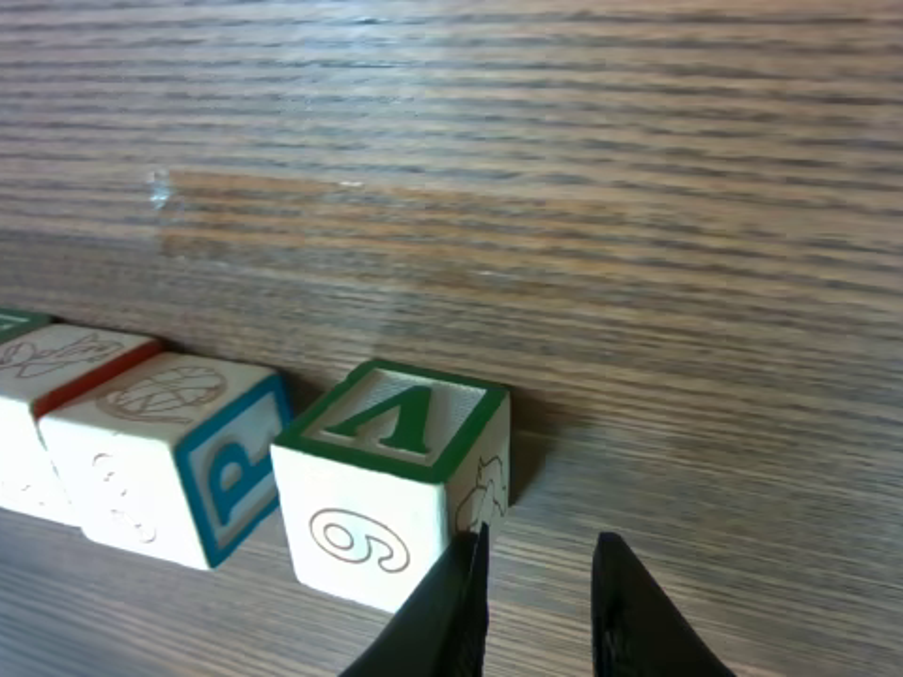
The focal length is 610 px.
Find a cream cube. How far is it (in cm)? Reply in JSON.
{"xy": [12, 382], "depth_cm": 11.1}
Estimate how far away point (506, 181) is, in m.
0.09
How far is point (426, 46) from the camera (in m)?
0.09
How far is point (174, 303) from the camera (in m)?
0.12
